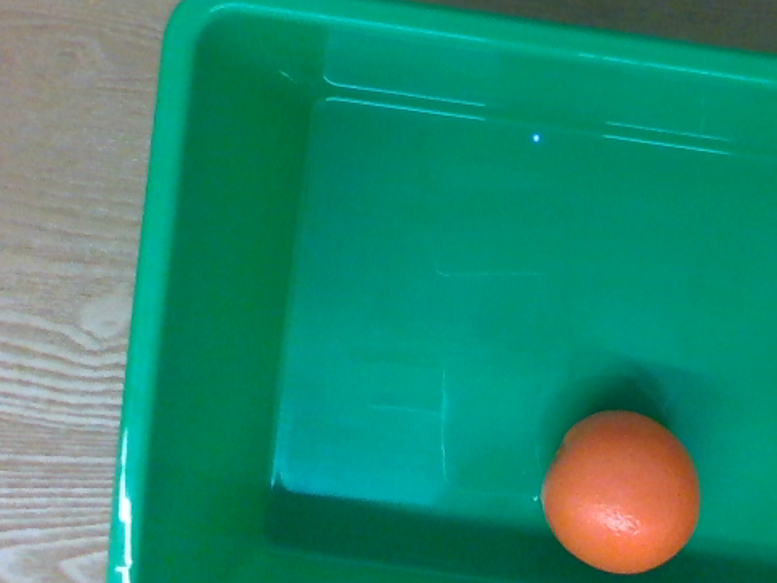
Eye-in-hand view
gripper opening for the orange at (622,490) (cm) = 6.8
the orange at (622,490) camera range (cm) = 42.3
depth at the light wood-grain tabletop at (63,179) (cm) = 46.8
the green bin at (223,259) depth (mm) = 392
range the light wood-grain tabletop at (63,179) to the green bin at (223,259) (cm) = 12.9
